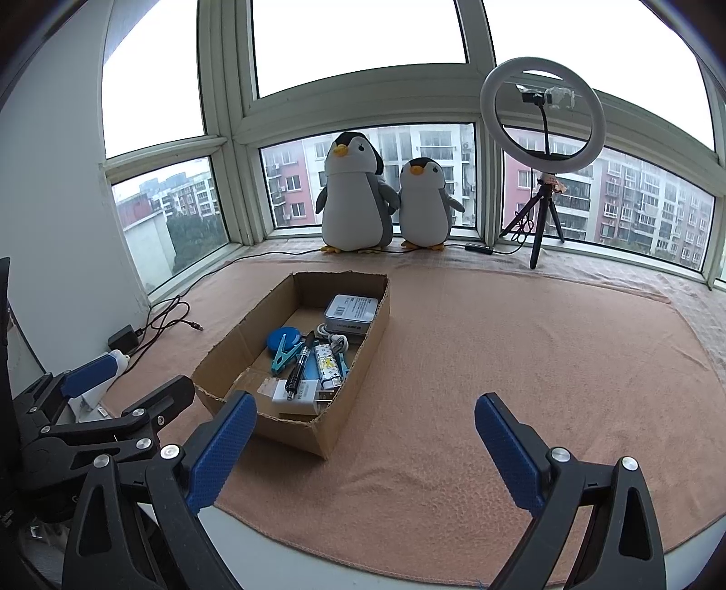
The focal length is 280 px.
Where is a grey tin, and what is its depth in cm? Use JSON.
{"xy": [351, 312], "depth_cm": 38.0}
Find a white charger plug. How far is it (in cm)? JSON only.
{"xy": [301, 394], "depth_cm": 27.2}
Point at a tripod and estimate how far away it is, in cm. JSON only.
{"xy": [537, 219], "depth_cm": 50.1}
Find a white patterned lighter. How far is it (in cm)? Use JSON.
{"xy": [327, 362], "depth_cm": 32.6}
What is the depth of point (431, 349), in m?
0.356
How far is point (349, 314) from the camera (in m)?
0.375
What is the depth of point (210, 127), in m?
0.615
